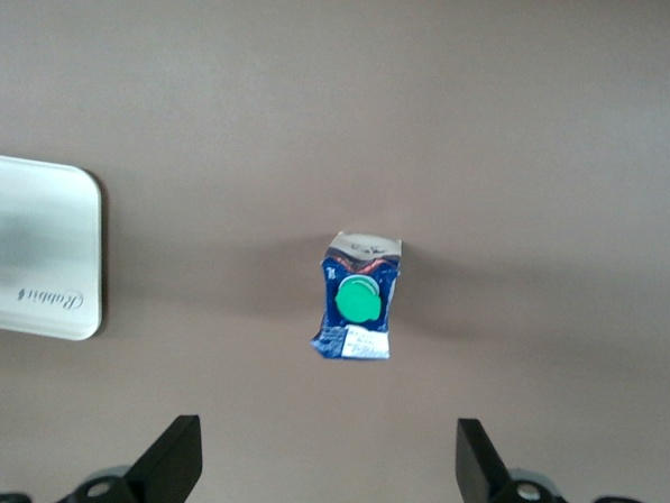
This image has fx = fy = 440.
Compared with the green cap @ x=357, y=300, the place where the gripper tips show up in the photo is lower.
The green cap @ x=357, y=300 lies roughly 183 millimeters from the fingertips.
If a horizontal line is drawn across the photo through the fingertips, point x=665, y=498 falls below it.
